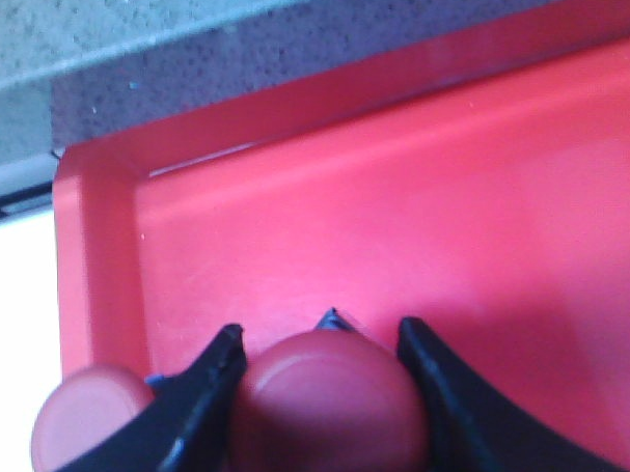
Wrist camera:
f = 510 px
[request] Camera-to-point at (433, 14) range in centimeters?
[reply] Approx. 18.1 centimeters.
[request] Camera-to-point at (366, 369) range in centimeters?
[reply] Approx. 9.1 centimeters.
[request] Camera-to-point at (516, 153) range in centimeters?
[reply] Approx. 22.8 centimeters.
[request] Camera-to-point at (262, 233) range in centimeters?
[reply] Approx. 23.7 centimeters.
[request] Camera-to-point at (48, 412) range in centimeters?
[reply] Approx. 14.9 centimeters.
[request] Camera-to-point at (151, 266) range in centimeters?
[reply] Approx. 24.1 centimeters.
